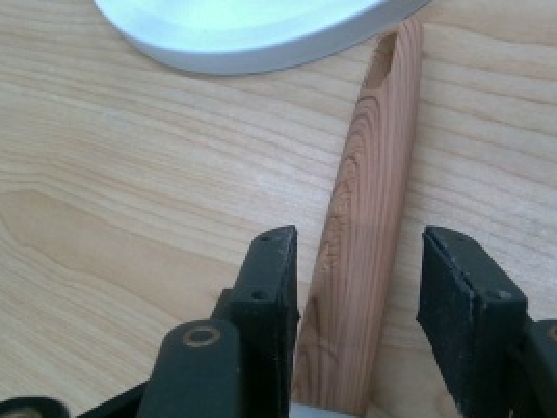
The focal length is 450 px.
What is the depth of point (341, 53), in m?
0.160
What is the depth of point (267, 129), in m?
0.162
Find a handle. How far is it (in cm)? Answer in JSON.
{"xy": [362, 250], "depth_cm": 12.0}
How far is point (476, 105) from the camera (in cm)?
13.9
